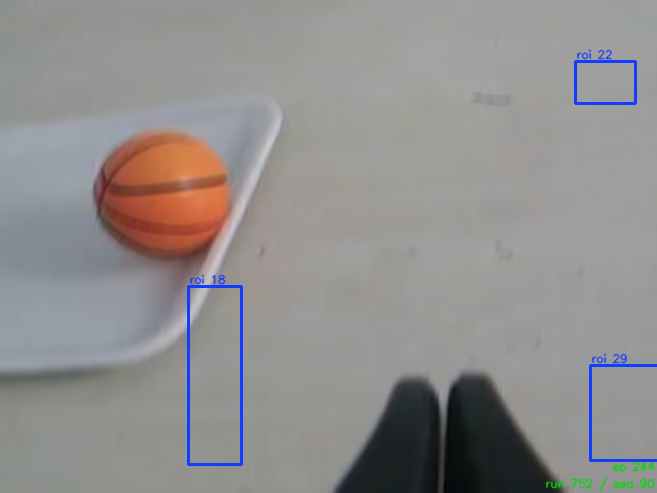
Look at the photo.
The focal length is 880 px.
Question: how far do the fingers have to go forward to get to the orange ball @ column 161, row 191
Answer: The remaining forward travel before the fingers are even with the orange ball @ column 161, row 191 is 0.281 metres.

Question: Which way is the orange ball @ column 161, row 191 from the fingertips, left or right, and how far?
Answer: To line the gripper up with the orange ball @ column 161, row 191, it needs to move 0.127 metres left.

